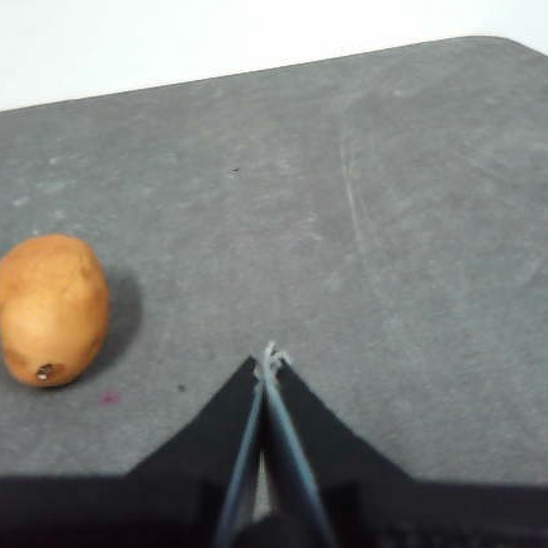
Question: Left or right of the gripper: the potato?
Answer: left

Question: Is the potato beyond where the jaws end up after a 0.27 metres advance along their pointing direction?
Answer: no

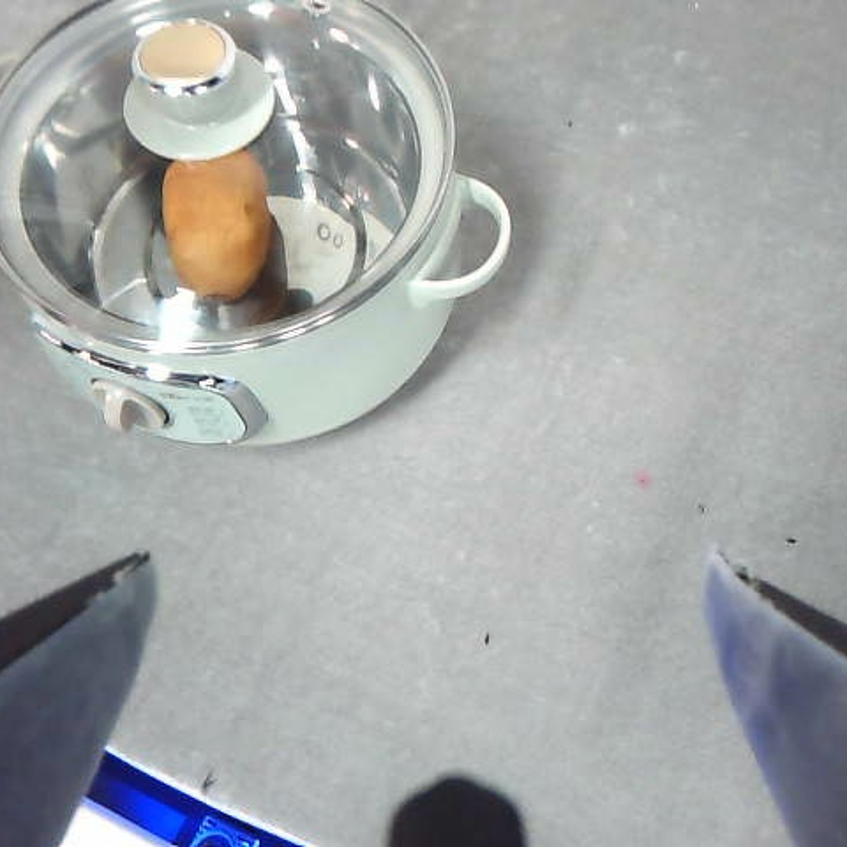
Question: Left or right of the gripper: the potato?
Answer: left

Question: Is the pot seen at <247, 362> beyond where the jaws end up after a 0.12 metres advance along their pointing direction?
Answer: yes

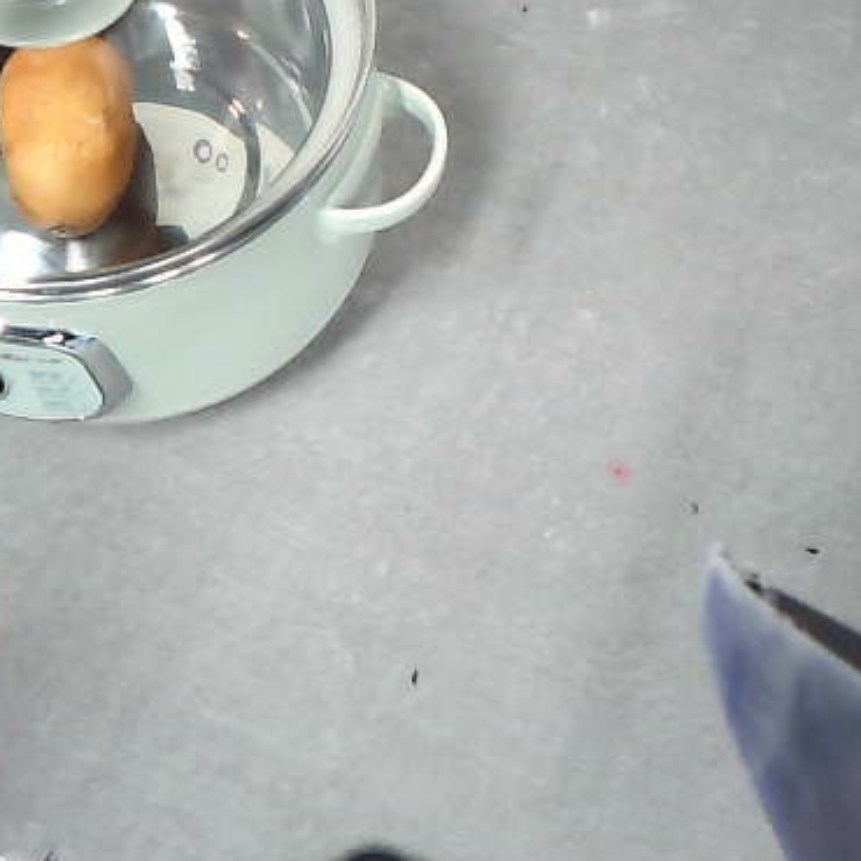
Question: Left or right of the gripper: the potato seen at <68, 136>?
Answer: left

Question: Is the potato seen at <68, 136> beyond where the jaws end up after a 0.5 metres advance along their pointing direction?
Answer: no

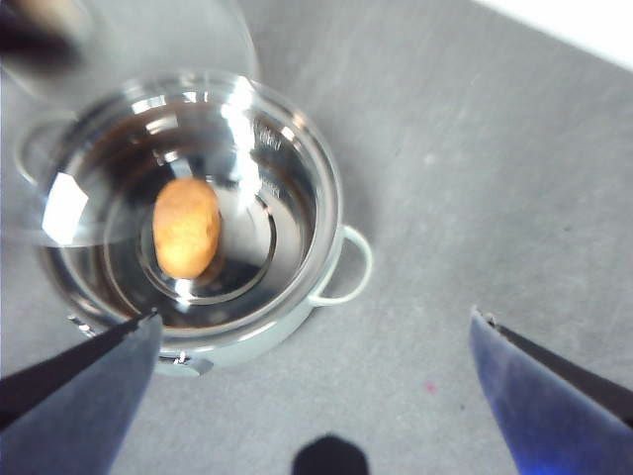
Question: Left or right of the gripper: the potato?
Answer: left

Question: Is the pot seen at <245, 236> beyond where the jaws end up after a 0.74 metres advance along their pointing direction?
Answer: no

